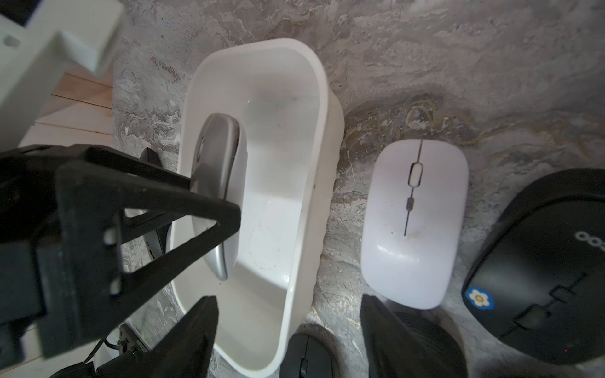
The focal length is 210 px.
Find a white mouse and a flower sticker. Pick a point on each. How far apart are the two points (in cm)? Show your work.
White mouse: at (413, 222), depth ≈ 13.8 cm
Flower sticker: at (480, 299), depth ≈ 12.6 cm
Difference in the image plane ≈ 5.2 cm
Depth difference = 13.8 - 12.6 = 1.2 cm
Total distance = √(difference in the image plane² + depth difference²) = √(5.2² + 1.2²) = 5.3 cm
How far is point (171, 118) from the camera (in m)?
0.36
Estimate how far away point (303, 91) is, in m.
0.20
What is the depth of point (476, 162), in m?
0.14
